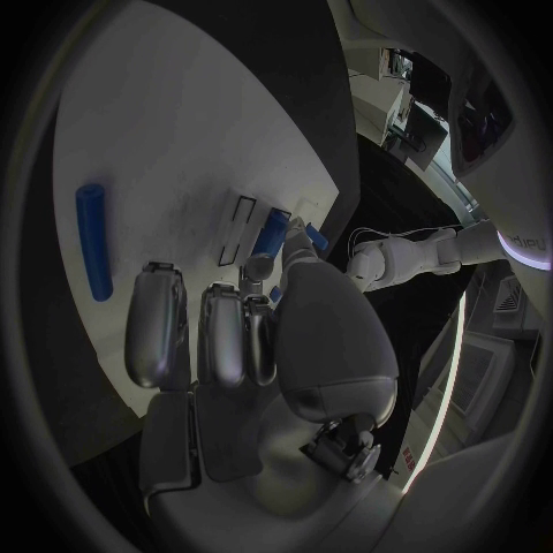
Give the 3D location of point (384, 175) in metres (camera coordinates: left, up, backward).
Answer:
(-0.990, 0.710, -1.054)

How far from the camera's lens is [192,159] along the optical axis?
0.255ft

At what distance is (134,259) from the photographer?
7.8 cm

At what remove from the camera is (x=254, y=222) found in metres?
0.138

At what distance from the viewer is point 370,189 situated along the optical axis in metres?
1.095

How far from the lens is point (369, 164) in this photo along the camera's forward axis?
1.102m

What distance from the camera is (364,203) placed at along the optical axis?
1.092 meters

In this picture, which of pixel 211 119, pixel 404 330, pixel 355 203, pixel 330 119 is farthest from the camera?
pixel 404 330

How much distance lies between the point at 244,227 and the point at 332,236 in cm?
44.9

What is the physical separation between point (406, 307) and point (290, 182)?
1408 millimetres

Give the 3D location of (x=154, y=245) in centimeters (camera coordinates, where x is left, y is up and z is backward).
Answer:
(8.0, 1.6, -8.7)

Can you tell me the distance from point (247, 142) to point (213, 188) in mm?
38

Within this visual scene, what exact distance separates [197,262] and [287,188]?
4.61 inches

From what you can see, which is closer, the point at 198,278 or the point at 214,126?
the point at 214,126

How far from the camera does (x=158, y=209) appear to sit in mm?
77

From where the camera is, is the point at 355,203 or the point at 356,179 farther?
the point at 355,203

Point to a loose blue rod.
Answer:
[95,241]

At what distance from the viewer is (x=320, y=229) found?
1.160 ft
